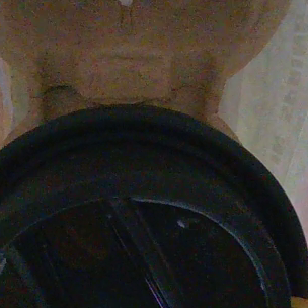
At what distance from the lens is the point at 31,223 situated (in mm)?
71

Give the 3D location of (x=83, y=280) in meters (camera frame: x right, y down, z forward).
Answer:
(-0.014, 0.026, 0.080)

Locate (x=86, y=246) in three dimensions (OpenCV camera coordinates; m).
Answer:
(-0.014, 0.019, 0.079)

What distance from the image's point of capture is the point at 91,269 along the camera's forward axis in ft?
0.261

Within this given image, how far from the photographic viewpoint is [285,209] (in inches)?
3.67

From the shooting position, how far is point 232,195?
0.082m

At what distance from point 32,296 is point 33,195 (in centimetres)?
2.1

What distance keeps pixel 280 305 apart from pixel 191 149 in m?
0.038

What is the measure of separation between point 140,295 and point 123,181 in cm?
2.6

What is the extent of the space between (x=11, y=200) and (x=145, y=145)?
0.030m

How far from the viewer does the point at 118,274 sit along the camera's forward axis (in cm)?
8.0

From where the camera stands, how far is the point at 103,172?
73 millimetres

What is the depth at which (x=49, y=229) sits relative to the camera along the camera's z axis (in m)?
0.077

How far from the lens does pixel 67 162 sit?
0.081 m

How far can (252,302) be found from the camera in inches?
3.16

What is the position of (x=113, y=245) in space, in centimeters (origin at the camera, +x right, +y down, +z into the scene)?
(-0.8, 1.8, 7.9)

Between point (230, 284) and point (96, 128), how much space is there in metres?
0.042
